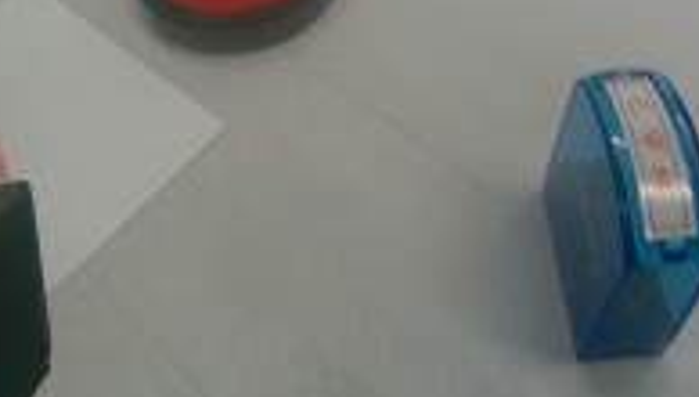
far object the blue stamp at x=635, y=211 vs the spot at x=535, y=294 - The spot at x=535, y=294.
distance from camera to the spot at x=246, y=63 - 9.8 in.
farther object (the spot at x=643, y=301 | the spot at x=9, y=5) - The spot at x=9, y=5.
more distant: the spot at x=571, y=12 or the spot at x=671, y=106 - The spot at x=571, y=12.
